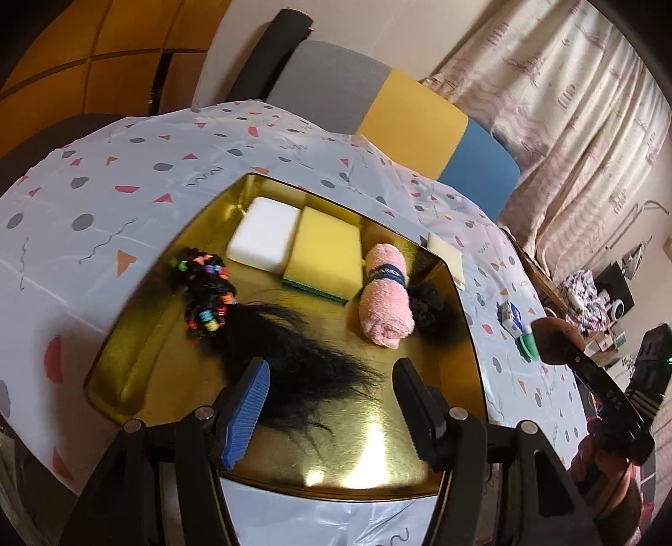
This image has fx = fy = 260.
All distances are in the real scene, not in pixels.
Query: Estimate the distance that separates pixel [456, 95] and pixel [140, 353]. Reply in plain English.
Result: ~136.9 cm
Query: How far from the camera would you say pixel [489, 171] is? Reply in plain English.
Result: About 88.5 cm from the camera.
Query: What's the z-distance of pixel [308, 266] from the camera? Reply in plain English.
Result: Estimated at 22.5 cm.
